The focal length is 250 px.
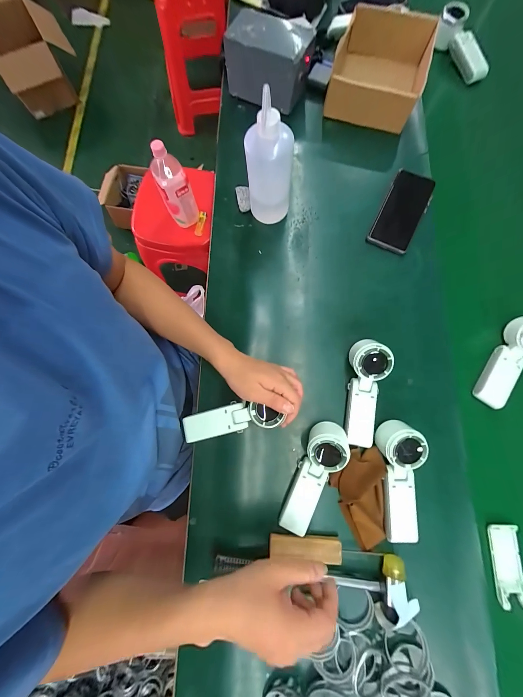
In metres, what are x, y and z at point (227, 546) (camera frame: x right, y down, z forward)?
(-0.050, 0.296, 0.381)

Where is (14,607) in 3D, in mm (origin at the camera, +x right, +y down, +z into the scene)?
(-184, 193, 190)

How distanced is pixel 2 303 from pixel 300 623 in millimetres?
386

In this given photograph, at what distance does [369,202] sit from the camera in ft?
1.57

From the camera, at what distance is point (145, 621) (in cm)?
28.0

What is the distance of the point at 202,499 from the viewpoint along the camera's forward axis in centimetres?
39.9

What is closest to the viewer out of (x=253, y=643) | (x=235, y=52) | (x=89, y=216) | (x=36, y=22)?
(x=253, y=643)

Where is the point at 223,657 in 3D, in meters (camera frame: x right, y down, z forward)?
(-0.054, 0.440, 0.363)

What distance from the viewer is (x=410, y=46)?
53.4 centimetres

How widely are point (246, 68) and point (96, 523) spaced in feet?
2.74

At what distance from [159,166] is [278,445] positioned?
703 millimetres

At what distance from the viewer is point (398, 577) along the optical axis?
1.154ft

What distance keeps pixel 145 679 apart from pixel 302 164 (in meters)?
1.20

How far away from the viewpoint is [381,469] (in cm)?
38.0

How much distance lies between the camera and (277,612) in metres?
0.26

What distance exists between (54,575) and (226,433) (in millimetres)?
223

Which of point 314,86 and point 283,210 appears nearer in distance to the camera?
point 283,210

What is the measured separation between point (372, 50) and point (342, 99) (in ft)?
0.60

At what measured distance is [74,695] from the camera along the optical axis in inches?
21.98

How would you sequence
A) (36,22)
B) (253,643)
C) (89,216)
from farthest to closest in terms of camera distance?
1. (36,22)
2. (89,216)
3. (253,643)

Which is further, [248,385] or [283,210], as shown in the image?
[283,210]

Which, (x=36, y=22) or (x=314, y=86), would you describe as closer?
(x=314, y=86)

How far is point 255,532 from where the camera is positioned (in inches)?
15.40
